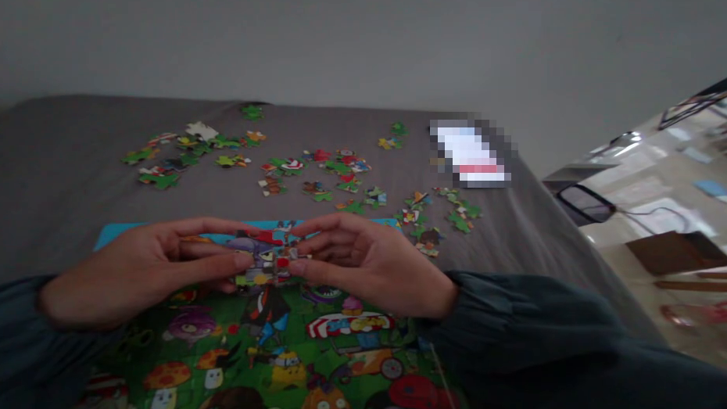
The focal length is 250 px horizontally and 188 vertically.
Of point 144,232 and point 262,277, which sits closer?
point 144,232

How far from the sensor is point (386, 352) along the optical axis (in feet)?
0.67

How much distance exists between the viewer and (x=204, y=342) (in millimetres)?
164

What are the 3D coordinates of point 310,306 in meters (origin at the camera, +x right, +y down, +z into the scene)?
(-0.046, 0.120, 0.207)

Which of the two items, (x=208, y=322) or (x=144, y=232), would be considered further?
(x=208, y=322)

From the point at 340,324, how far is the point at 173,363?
0.13 metres

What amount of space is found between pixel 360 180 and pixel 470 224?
6.17 inches

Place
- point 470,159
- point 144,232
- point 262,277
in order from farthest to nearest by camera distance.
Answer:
point 470,159, point 262,277, point 144,232

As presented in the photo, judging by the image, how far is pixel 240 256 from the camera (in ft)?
0.53

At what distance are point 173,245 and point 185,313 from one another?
0.271 ft

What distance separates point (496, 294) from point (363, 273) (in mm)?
90

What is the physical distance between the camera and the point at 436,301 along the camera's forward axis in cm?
16.6

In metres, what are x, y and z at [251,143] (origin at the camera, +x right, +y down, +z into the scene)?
(-0.145, -0.105, 0.318)

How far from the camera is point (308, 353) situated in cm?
18.3

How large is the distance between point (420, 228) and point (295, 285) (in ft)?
0.56

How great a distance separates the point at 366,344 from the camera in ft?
0.66

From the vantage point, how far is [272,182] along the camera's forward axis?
287mm

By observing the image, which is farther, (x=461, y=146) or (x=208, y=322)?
(x=461, y=146)

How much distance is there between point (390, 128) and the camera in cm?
41.9

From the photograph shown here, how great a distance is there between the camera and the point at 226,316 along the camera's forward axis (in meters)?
0.18

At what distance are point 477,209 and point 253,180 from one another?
0.944 feet

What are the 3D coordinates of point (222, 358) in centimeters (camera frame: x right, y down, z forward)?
(-10.4, 15.4, 16.0)

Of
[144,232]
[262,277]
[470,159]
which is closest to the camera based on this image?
[144,232]
